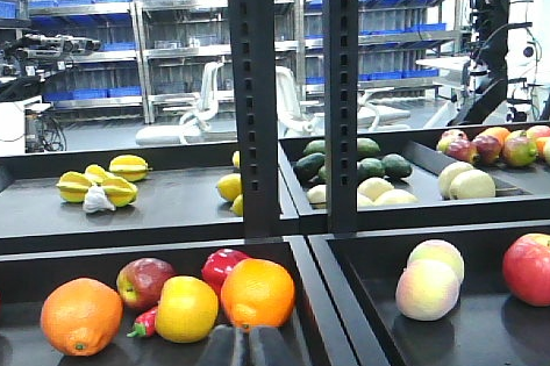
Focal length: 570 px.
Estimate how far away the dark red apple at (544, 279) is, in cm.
73.9
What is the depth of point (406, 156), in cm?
159.2
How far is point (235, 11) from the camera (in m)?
0.759
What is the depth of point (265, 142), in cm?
83.4
